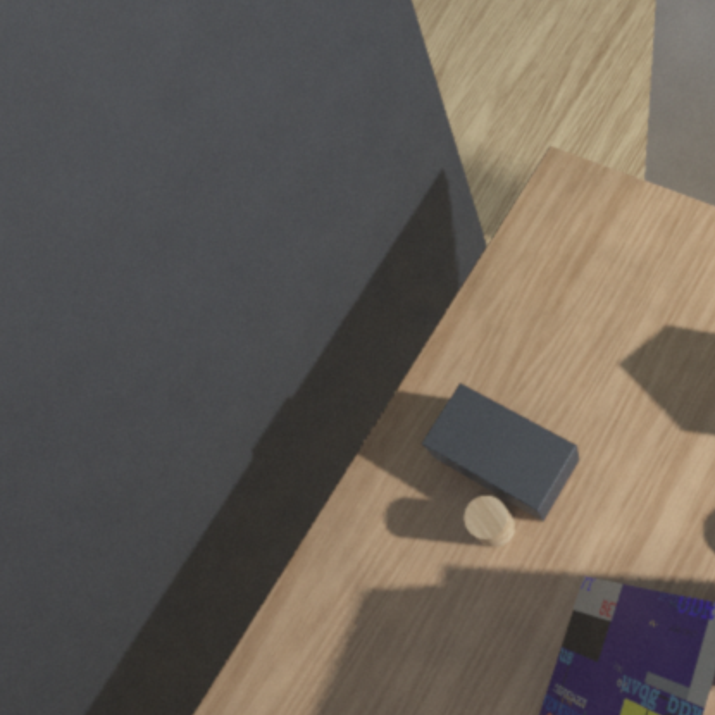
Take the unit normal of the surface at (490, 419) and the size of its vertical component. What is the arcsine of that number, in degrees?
90°
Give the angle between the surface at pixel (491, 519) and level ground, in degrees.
0°
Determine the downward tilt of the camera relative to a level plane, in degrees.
61°
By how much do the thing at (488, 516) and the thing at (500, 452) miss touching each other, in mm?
7 mm
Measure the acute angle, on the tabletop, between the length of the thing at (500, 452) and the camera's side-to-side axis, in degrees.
35°
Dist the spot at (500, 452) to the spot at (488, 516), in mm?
48 mm
